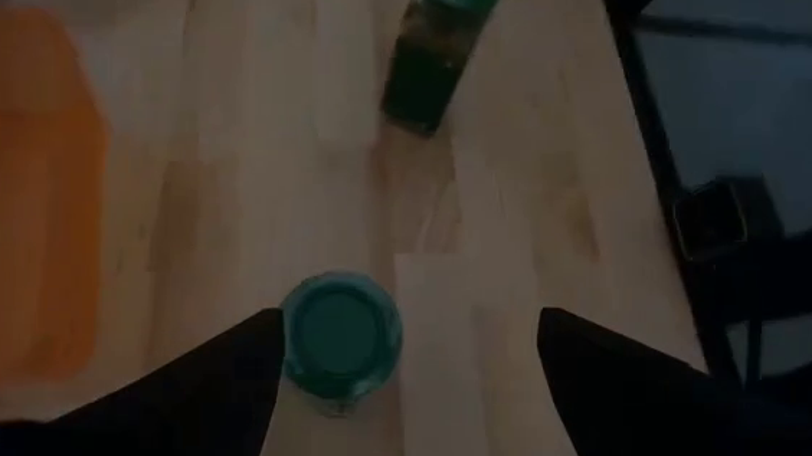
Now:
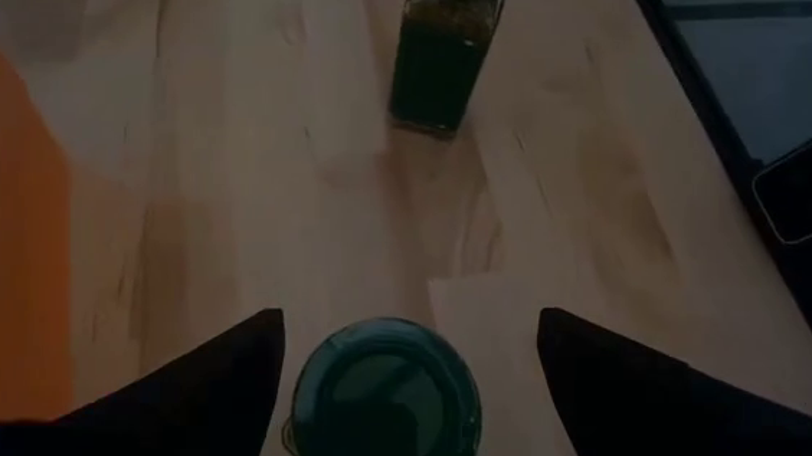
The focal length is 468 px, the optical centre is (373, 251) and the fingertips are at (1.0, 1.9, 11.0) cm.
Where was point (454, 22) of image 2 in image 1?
[437, 46]
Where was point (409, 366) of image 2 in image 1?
[357, 306]
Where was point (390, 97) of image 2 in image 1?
[383, 97]
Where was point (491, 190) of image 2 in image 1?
[457, 184]
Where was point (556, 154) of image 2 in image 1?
[517, 161]
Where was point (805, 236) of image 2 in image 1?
[703, 256]
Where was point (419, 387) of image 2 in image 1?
[362, 321]
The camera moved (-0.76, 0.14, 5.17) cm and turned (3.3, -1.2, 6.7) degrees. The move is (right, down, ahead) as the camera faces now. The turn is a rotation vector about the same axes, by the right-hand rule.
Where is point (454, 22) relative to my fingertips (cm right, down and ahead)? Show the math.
Match in image 1: (437, 46)
Lens distortion: small
Without the rotation = (437, 46) rotated by (-3.3, 1.2, -6.7) degrees = (423, 70)
Parallax in y = 70 − 22 = 48 px
Pixels from centre = 70 − 251 = -181 px
Depth = (focal length × move down − pixels from centre × move ahead) ÷ parallax = (468 × 0.14 − (-181) × 5.17) ÷ 48 = (65.52 − (-935.77)) ÷ 48 = 1001.29 ÷ 48 = 20.9 cm
Right of the camera = (x − centre x) × depth ÷ focal length = (454 − 373) × 20.9 ÷ 468 = 3.6 cm
Down from the camera = (y − centre y) × depth ÷ focal length = (22 − 251) × 20.9 ÷ 468 = -10.2 cm
Offset = (right, down, depth) − fingertips = (3.6, -10.2, 20.9) − (1.0, 1.9, 11.0) = (2.6, -12.1, 9.9) cm
Would the fingertips close on that exact spot? no
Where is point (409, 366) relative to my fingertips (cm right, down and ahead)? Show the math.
Match in image 1: (357, 306)
Lens distortion: small
Without the rotation = (357, 306) rotated by (-3.3, 1.2, -6.7) degrees = (375, 334)
Parallax in x = 375 − 409 = -34 px
Pixels from centre = 375 − 373 = 2 px
Depth = (focal length × move right − pixels from centre × move ahead) ÷ parallax = (468 × (-0.76) − 2 × 5.17) ÷ (-34) = (-355.68 − 10.34) ÷ (-34) = -366.02 ÷ (-34) = 10.8 cm
Right of the camera = (x − centre x) × depth ÷ focal length = (409 − 373) × 10.8 ÷ 468 = 0.8 cm
Down from the camera = (y − centre y) × depth ÷ focal length = (366 − 251) × 10.8 ÷ 468 = 2.7 cm
Offset = (right, down, depth) − fingertips = (0.8, 2.7, 10.8) − (1.0, 1.9, 11.0) = (-0.2, 0.8, -0.2) cm
Would the fingertips close on that exact spot? yes
